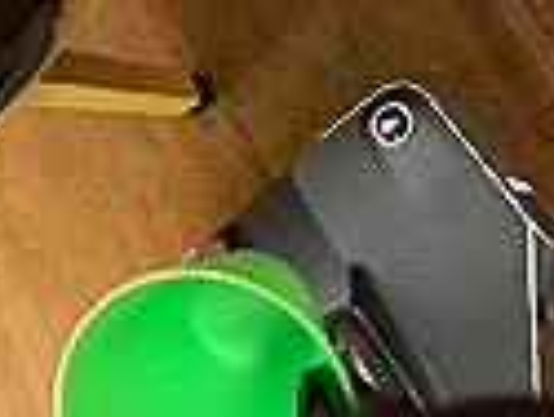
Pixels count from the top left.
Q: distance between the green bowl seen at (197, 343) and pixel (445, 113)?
about 42.2cm
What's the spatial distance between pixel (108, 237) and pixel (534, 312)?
about 128.2cm
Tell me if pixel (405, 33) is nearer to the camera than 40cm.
nope
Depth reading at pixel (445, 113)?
about 47.9cm
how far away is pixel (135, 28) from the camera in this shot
about 111.3cm
